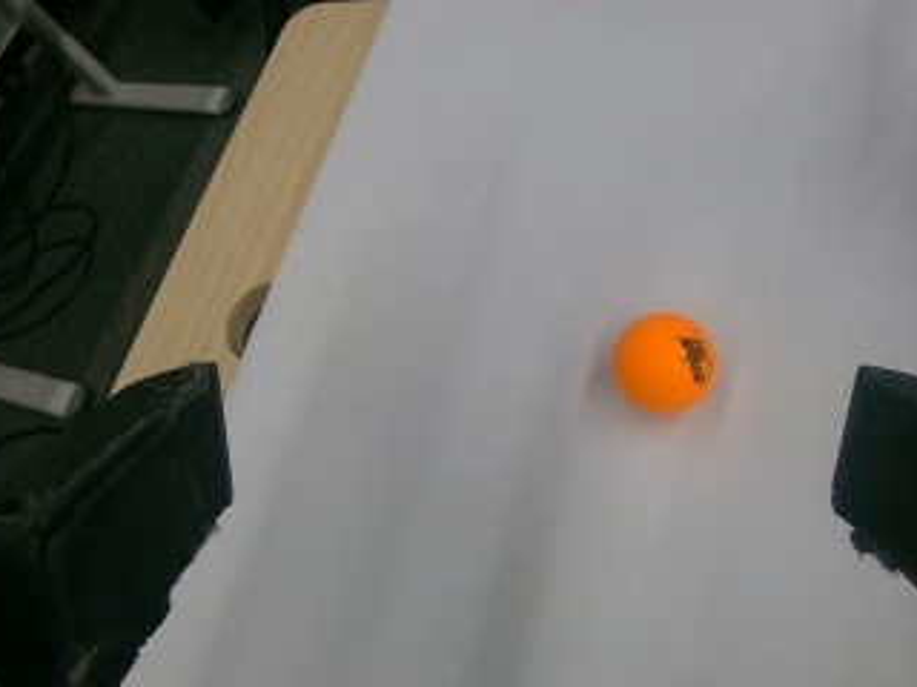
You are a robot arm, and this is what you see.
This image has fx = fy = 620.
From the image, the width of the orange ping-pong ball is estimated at 4cm.
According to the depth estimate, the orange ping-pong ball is 23cm from the camera.
